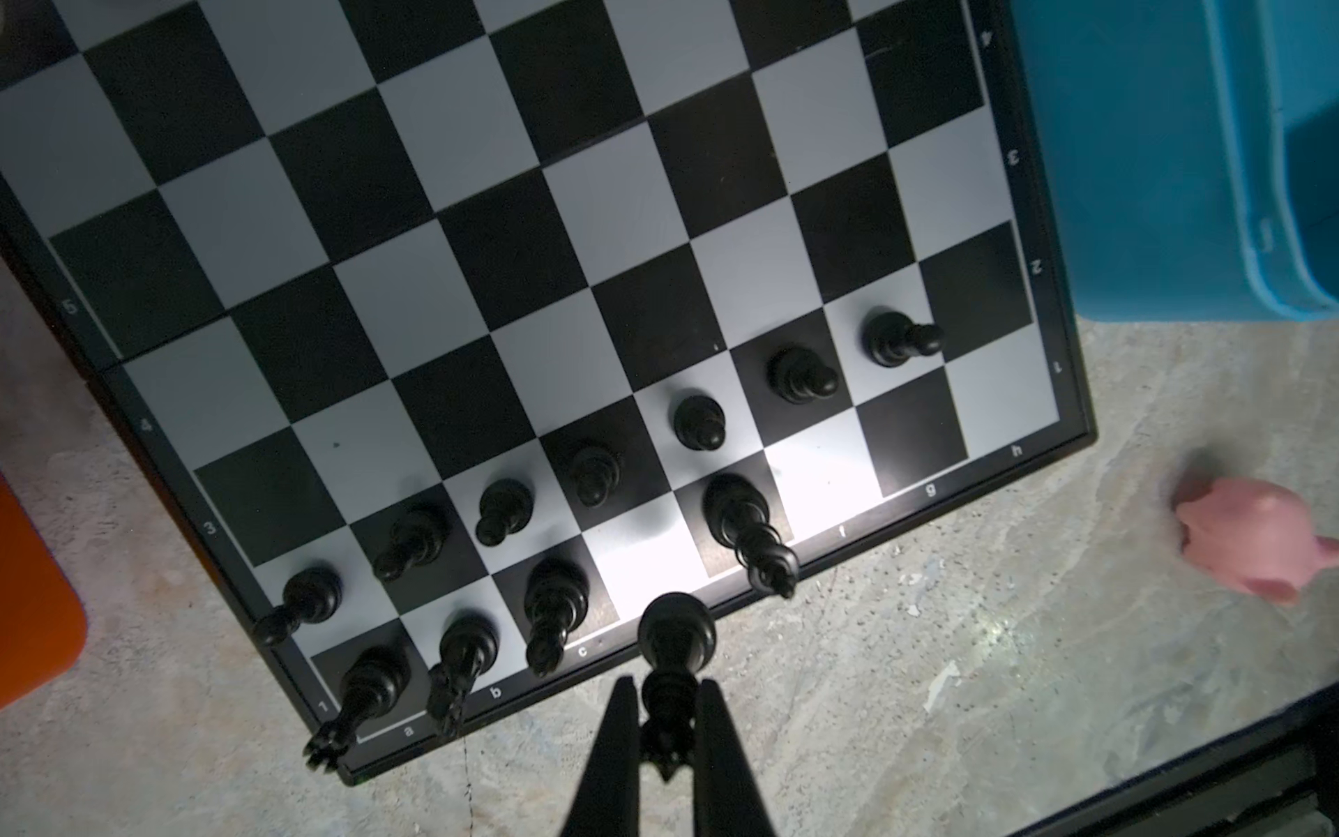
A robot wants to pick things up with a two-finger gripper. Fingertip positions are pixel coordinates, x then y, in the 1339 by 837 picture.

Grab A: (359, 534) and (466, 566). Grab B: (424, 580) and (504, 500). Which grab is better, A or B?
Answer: A

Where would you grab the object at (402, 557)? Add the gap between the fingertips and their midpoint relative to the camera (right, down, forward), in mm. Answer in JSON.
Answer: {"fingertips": [[356, 512], [477, 563]], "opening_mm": 37, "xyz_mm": [-72, 30, 140]}

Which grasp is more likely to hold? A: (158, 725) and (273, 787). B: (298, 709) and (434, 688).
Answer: B

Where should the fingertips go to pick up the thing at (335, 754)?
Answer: [[316, 663], [415, 721]]

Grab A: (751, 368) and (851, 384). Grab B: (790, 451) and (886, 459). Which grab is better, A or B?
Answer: A

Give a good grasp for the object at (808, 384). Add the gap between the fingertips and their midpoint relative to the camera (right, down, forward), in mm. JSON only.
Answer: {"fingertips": [[750, 373], [850, 379]], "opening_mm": 31, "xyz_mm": [42, -15, 141]}

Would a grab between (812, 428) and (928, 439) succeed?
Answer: No

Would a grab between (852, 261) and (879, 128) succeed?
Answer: No

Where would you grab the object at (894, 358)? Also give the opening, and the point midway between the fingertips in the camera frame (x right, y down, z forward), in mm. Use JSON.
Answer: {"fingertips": [[858, 327], [930, 359]], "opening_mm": 25, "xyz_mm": [71, -24, 141]}

